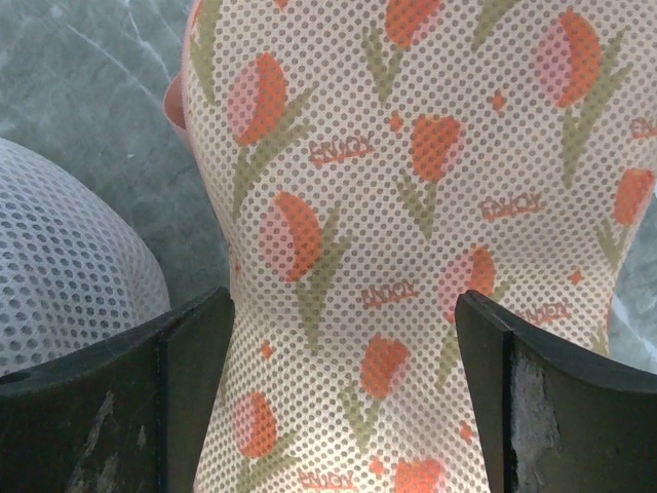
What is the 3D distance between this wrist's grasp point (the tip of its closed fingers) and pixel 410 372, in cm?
3.5

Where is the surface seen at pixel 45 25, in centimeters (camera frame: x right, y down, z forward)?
(-12.8, -10.0, 20.9)

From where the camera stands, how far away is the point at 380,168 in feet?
0.49

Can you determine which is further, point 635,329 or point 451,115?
point 635,329

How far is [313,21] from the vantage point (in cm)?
14.5

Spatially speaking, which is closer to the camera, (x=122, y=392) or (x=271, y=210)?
(x=122, y=392)

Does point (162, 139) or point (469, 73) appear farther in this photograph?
point (162, 139)

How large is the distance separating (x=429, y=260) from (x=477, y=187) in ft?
0.10

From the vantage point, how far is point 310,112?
0.15 meters

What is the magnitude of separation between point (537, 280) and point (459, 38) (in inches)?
3.58

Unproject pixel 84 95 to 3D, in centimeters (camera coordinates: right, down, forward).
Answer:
(-11.2, -7.0, 21.1)

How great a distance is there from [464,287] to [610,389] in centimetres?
10.1

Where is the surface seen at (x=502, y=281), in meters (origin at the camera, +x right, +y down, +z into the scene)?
(0.064, 0.013, 0.160)

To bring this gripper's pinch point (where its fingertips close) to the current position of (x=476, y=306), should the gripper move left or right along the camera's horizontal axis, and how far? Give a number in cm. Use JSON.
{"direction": "right", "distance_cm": 3.6}

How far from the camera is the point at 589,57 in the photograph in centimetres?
14.6

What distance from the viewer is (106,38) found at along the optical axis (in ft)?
0.68

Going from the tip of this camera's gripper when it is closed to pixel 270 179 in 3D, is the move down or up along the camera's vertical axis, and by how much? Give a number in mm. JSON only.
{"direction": "up", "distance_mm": 40}

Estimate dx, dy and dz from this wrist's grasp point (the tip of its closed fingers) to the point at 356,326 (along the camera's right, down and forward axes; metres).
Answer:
(0.005, 0.009, 0.002)

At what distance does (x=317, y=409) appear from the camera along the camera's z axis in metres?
0.15

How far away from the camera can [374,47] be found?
0.15 metres

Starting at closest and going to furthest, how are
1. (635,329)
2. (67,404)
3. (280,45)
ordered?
(67,404), (280,45), (635,329)

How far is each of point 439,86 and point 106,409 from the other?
133mm

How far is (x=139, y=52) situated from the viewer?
206mm

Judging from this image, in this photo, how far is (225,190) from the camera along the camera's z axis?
0.16 m

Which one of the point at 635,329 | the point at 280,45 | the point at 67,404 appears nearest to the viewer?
the point at 67,404

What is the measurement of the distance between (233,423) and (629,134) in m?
0.18

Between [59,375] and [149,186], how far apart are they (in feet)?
0.48
